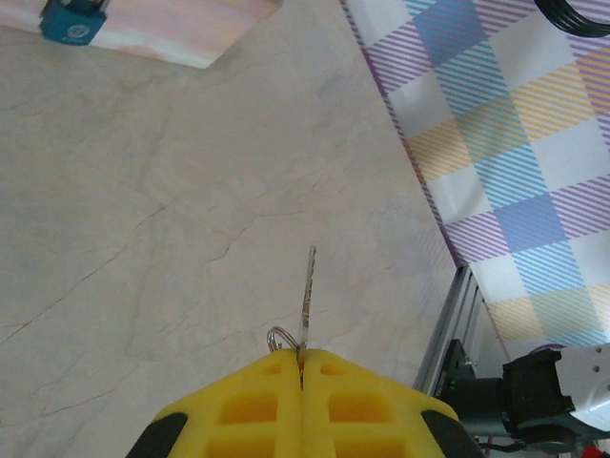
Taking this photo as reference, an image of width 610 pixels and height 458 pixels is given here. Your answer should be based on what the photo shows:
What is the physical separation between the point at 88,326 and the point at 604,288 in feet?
2.468

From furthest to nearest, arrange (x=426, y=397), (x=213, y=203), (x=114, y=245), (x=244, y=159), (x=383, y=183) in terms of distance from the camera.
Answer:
(x=383, y=183)
(x=244, y=159)
(x=213, y=203)
(x=114, y=245)
(x=426, y=397)

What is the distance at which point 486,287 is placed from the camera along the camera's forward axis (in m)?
0.712

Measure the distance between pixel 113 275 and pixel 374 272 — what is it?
286 millimetres

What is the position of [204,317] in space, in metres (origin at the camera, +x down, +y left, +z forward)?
(0.054, 0.060, 0.235)

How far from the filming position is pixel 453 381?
45.9 centimetres

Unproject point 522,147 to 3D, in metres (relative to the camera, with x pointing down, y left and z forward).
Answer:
(-0.135, -0.363, 0.603)

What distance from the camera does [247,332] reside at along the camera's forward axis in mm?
257

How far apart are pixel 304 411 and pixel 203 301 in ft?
0.607

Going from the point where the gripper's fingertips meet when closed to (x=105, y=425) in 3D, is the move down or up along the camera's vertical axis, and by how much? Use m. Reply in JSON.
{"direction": "down", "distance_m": 0.057}

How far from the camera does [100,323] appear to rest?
18.7 cm

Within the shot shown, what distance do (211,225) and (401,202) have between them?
352 millimetres

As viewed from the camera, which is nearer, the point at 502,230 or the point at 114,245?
the point at 114,245

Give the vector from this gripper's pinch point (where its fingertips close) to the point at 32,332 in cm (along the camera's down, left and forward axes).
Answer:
(1.0, 12.0, 7.2)

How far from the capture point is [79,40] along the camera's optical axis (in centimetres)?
19.9

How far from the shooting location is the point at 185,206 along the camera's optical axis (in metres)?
0.248

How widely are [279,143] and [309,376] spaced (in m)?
0.298

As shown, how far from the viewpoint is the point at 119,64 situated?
9.46 inches

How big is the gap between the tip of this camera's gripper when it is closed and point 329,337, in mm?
239

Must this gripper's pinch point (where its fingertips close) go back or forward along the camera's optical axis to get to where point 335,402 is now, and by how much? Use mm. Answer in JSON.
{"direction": "back", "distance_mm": 23}

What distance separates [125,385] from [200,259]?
0.086 m

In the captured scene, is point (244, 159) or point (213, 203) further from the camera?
point (244, 159)

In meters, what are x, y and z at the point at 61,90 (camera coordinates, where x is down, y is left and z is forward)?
(-0.078, 0.133, 0.206)

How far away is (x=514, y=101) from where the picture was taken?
58.7 centimetres

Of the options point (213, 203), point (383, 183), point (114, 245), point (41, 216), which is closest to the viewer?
point (41, 216)

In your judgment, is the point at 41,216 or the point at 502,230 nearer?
the point at 41,216

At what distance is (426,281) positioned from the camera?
20.65 inches
